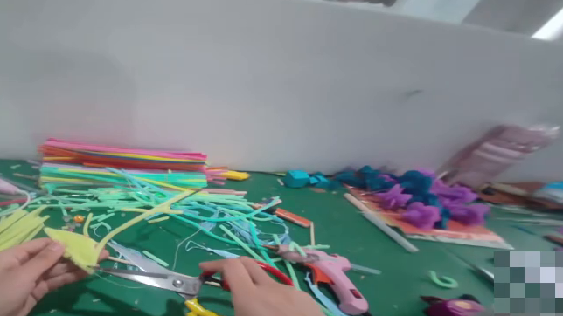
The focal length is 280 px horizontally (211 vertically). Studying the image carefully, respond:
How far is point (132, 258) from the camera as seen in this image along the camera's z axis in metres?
0.312

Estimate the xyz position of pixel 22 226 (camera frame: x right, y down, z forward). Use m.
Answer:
(-0.325, 0.113, 0.265)

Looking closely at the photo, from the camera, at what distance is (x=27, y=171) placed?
0.396m

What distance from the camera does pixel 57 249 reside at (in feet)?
0.631

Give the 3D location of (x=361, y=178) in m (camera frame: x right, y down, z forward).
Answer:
(0.171, 0.071, 0.822)

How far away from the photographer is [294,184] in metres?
0.725

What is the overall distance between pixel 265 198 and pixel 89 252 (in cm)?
43.0

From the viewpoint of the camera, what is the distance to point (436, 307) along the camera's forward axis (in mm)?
450

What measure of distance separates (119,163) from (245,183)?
30.0 centimetres

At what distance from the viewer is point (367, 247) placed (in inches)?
22.37

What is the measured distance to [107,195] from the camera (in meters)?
0.411

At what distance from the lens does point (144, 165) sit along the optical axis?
0.473 meters

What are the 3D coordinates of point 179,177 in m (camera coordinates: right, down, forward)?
(-0.172, 0.041, 0.507)

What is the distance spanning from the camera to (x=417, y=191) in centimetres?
79.5

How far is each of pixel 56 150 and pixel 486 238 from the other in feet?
2.772
